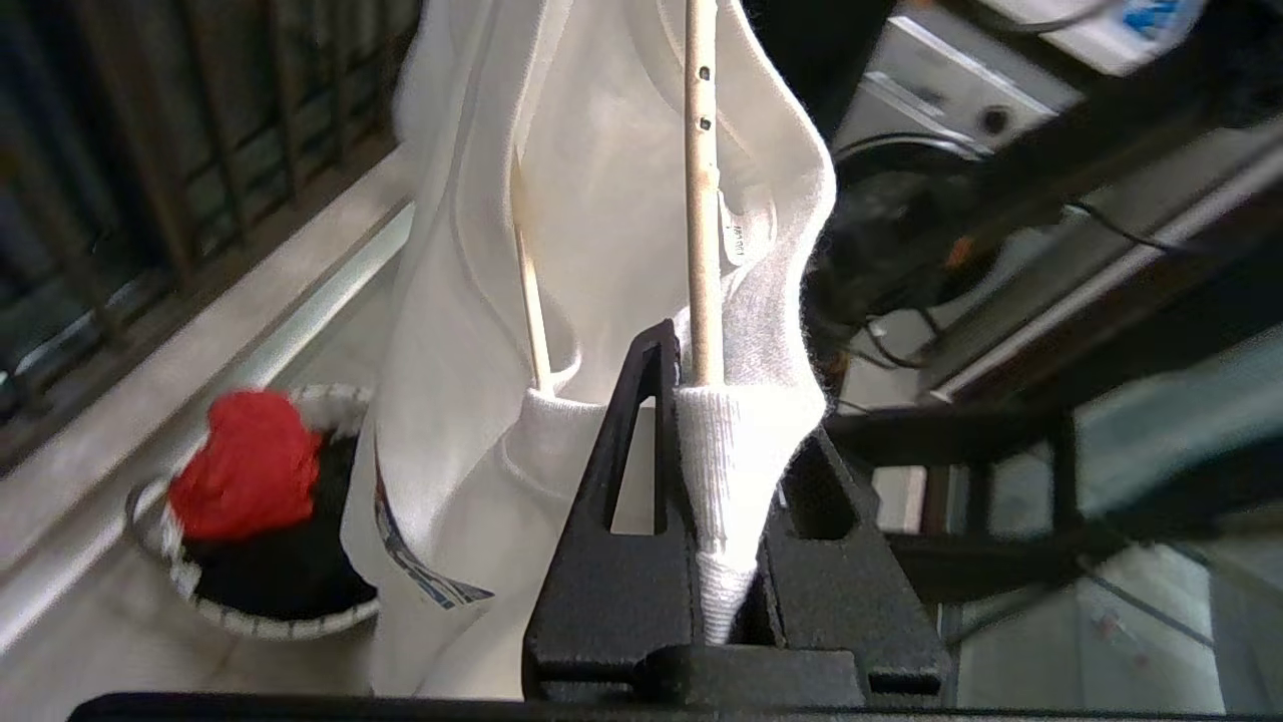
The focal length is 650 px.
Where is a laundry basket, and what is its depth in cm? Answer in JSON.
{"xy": [332, 404], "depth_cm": 95.7}
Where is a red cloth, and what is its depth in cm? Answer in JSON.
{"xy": [243, 484], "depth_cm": 85.6}
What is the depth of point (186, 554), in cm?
85.2
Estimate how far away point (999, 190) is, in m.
0.486
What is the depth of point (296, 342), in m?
1.144
